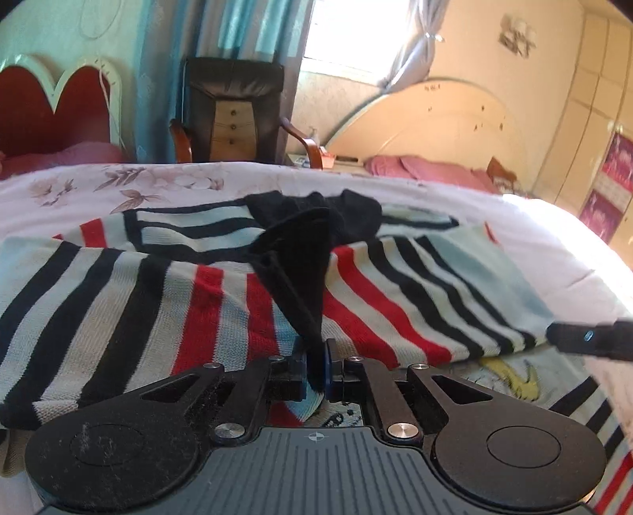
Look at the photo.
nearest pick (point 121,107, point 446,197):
point 446,197
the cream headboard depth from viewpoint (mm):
1619
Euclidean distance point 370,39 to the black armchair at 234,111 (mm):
896
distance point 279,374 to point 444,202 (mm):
422
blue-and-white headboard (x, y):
not in view
